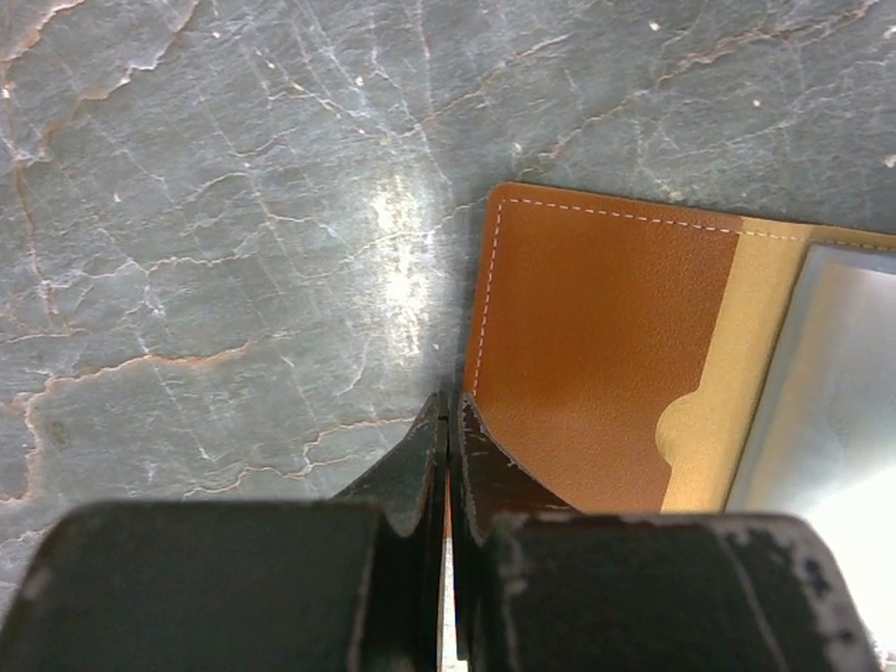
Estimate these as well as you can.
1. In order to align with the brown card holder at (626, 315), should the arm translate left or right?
Right
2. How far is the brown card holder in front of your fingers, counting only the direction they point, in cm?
1.2 centimeters
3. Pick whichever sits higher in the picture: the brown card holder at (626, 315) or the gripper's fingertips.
The brown card holder at (626, 315)
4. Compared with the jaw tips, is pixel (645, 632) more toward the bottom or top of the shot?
Bottom
